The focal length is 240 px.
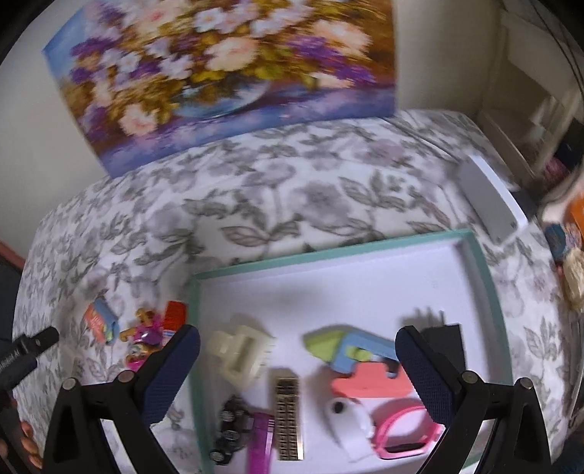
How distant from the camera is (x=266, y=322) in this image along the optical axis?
0.693ft

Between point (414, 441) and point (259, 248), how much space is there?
25.7 centimetres

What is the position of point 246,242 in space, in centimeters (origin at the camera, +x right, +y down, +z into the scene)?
(-5.0, 0.6, 26.1)

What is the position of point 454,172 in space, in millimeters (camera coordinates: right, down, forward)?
(229, -97, 268)

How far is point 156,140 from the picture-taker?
0.36 m

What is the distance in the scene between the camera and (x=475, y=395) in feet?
0.15

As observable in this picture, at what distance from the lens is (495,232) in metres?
0.20

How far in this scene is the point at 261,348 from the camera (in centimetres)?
17.1

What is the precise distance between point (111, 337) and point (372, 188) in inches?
15.19

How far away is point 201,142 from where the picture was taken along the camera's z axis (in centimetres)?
37.6

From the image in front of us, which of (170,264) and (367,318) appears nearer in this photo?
(367,318)

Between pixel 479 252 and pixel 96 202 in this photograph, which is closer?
pixel 479 252

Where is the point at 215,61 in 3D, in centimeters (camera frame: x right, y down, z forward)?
(-11.3, -26.5, 26.7)

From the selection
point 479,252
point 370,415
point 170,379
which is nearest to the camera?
point 170,379

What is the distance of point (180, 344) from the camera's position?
0.08m

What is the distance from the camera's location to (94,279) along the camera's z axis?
0.901ft

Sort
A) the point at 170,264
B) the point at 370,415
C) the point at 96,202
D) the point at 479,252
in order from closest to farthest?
the point at 370,415 < the point at 479,252 < the point at 170,264 < the point at 96,202

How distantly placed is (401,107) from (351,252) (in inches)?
13.17

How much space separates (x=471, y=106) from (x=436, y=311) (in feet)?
1.59

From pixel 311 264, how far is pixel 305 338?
69 mm

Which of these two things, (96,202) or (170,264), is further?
(96,202)

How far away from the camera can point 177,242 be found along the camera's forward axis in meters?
0.28

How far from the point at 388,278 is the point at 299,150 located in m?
0.21
